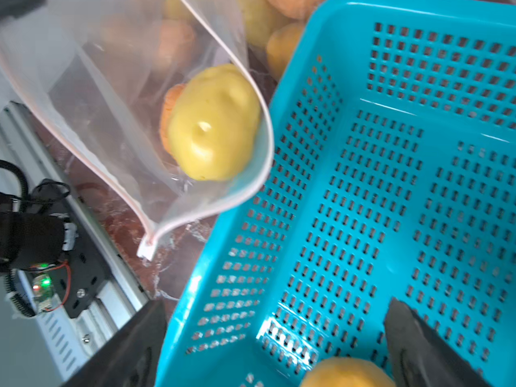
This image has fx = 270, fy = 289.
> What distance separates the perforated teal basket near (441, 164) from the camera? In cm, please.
26.4 centimetres
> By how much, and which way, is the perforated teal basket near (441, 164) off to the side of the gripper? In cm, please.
right: 16.1 centimetres
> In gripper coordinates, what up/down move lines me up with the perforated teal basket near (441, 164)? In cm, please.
down: 3.7 centimetres
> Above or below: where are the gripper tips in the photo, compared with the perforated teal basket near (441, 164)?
below
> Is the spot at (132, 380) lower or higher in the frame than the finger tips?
lower
